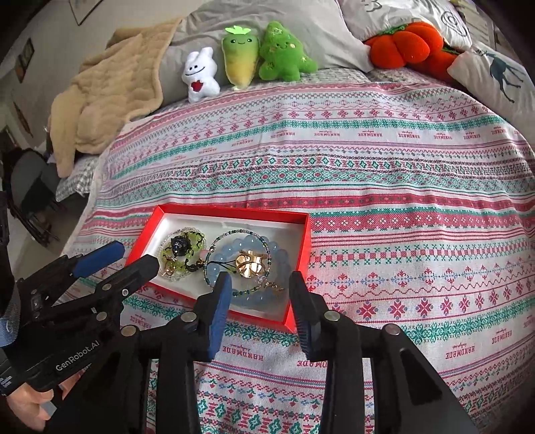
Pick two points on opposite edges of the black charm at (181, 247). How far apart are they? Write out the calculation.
Physical size ~ 2.1 cm
Opposite edges: (178, 235), (184, 255)
Apparent size = sqrt((184 - 178)**2 + (255 - 235)**2) = 21 px
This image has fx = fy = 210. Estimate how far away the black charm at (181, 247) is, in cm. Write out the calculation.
Distance = focal length * physical size / apparent size = 210 * 2.1 / 21 = 21.0 cm
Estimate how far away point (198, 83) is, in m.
0.508
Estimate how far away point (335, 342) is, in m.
0.060
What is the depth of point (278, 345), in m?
0.155
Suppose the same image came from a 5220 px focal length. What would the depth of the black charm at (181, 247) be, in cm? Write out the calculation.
Distance = focal length * physical size / apparent size = 5220 * 2.1 / 21 = 522.0 cm
